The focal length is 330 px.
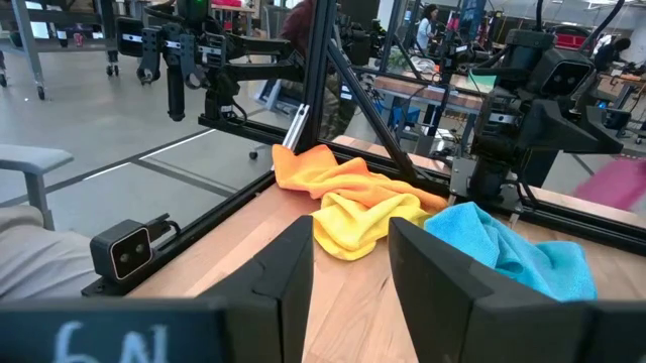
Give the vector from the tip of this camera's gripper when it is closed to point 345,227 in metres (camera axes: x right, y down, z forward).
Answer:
(0.021, 0.045, 0.328)

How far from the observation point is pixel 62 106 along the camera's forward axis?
9.511 feet

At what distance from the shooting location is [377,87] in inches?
71.52

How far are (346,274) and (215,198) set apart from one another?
1.615 metres

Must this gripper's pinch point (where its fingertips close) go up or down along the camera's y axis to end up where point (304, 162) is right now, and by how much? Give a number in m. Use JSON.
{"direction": "up", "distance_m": 0.051}

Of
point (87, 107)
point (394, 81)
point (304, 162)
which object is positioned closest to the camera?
point (304, 162)

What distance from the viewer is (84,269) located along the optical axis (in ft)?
2.069

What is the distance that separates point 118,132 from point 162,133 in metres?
0.314

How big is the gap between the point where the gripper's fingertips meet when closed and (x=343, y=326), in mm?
252

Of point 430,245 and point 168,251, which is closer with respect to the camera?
point 430,245

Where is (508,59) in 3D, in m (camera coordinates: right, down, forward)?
(0.270, -0.174, 0.467)

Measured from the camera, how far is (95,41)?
12.690 ft

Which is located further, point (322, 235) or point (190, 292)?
point (322, 235)

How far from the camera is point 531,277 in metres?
0.378

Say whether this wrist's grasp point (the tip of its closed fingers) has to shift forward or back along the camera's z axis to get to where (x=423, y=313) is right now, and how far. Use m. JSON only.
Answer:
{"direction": "back", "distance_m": 0.030}

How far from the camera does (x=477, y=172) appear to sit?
22.89 inches

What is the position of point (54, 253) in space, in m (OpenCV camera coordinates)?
(-0.530, 0.146, 0.637)

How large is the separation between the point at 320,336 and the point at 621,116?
443mm

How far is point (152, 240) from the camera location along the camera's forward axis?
1.175ft

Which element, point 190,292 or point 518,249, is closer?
point 190,292

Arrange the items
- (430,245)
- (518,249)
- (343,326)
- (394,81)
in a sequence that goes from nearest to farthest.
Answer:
(430,245), (343,326), (518,249), (394,81)

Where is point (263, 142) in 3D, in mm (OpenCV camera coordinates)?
(-128, -83, 721)

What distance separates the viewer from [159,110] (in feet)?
10.283

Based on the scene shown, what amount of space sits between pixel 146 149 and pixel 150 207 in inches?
31.58

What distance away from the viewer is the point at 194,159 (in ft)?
7.481

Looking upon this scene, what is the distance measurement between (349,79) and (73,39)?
4.546 m

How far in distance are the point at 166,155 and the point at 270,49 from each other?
6.045 feet
